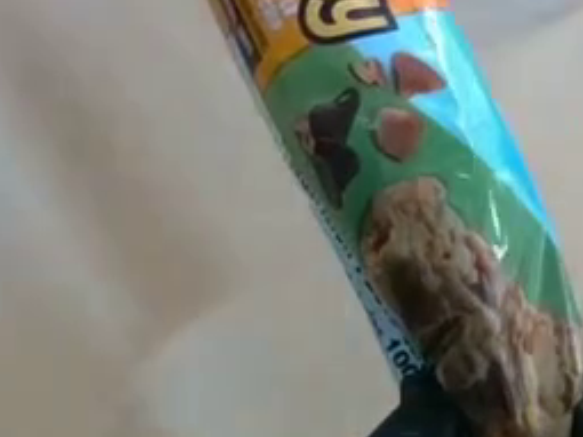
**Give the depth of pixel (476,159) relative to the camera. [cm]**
9.7cm.

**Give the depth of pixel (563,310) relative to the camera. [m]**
0.091m.

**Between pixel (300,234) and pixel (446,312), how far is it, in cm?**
12.5cm.

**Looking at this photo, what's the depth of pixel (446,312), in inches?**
3.5in.

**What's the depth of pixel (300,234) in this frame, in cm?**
21.4cm.

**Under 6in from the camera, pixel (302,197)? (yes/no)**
No.

